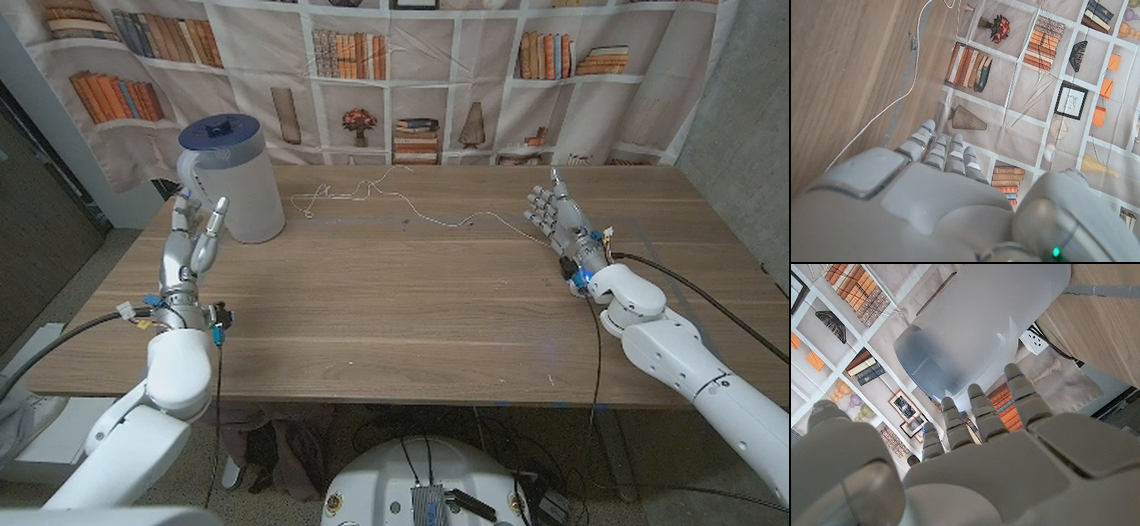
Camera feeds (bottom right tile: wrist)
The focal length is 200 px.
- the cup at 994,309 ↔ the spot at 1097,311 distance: 16 centimetres.
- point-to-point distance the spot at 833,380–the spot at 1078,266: 69 centimetres.
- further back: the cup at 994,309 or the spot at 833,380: The spot at 833,380.
